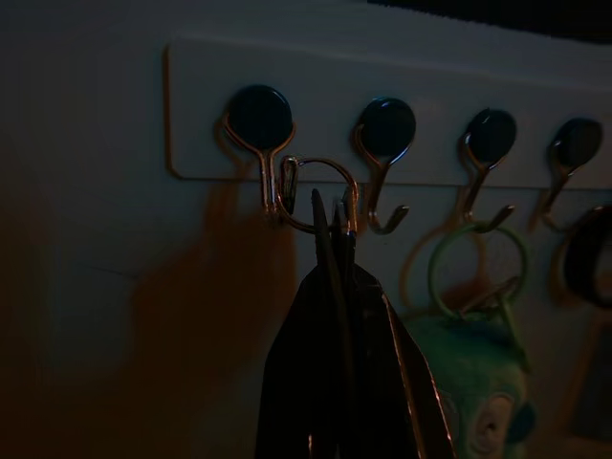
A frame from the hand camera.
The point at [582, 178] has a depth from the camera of 6.4 in.
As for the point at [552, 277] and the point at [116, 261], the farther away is the point at [552, 277].
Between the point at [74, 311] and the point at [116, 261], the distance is 0.8 in.
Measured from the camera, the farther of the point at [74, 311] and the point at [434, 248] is the point at [434, 248].
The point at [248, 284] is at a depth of 5.3 in.
